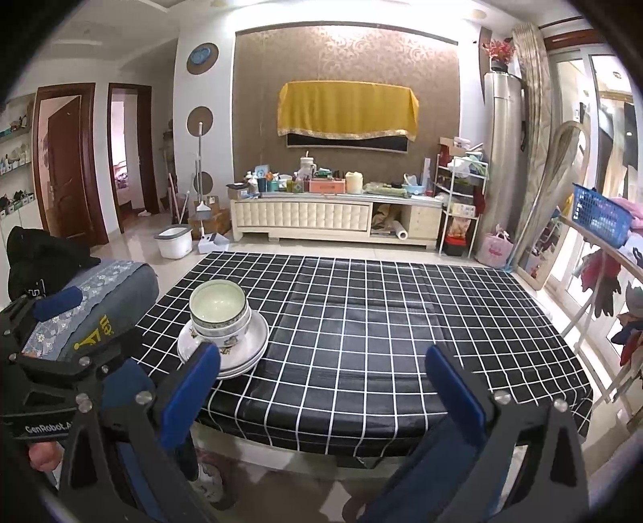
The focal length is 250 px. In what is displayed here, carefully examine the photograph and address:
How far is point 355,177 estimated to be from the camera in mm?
1756

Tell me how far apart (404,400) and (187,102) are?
2.741m

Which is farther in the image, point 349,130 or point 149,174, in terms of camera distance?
point 149,174

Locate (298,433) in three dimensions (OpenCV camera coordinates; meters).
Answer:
(-0.038, 0.248, 0.321)

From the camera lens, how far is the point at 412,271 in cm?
75.4

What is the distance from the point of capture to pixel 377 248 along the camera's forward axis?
1969mm

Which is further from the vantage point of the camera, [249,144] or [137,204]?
[137,204]

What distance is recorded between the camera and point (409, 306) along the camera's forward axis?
1.940 feet

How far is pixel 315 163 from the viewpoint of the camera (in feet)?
6.573

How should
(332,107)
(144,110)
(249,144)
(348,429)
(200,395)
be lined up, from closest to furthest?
(200,395) < (348,429) < (332,107) < (249,144) < (144,110)

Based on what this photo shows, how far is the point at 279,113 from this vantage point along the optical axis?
5.687 ft

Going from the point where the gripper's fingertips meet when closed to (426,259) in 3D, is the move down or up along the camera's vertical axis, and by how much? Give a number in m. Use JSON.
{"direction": "up", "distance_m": 0.140}

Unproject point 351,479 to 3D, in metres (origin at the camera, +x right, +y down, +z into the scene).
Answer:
(0.076, 0.557, 0.485)

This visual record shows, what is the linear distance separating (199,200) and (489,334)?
1994 millimetres

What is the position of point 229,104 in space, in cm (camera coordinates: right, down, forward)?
(-85.9, -154.6, 175.0)

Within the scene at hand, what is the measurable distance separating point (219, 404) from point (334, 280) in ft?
1.503

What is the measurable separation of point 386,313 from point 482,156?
186.0 cm

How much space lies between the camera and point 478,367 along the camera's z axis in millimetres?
405

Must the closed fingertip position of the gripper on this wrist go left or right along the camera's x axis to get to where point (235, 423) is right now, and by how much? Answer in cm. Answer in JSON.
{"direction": "left", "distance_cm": 14.6}

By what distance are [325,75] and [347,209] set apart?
1231 millimetres

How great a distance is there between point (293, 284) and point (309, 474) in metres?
0.541

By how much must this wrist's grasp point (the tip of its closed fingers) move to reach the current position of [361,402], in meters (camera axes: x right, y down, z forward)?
(0.063, 0.176, 0.231)

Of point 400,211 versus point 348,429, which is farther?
point 400,211

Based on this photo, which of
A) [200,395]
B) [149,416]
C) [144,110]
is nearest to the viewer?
[149,416]

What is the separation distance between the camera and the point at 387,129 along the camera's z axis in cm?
175.6

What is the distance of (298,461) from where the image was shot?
20.57 inches

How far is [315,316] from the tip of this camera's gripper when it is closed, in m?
0.433
